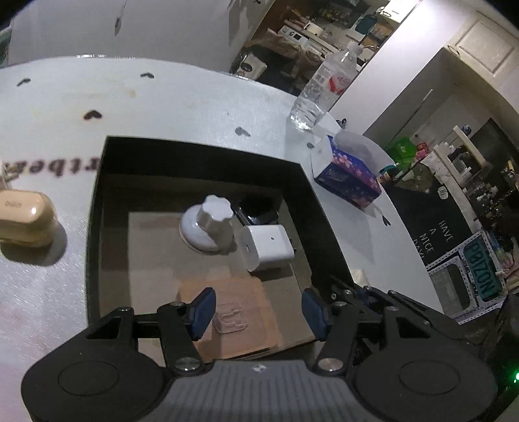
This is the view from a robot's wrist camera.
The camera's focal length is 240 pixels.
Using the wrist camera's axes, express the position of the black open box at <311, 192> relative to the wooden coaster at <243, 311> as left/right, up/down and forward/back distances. right: 6.5 cm, up: 10.5 cm, forward: 4.6 cm
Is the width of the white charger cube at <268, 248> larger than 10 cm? no
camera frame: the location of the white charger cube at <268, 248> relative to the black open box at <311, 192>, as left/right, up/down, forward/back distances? left: 4.4 cm, down: 5.5 cm, back: 1.4 cm
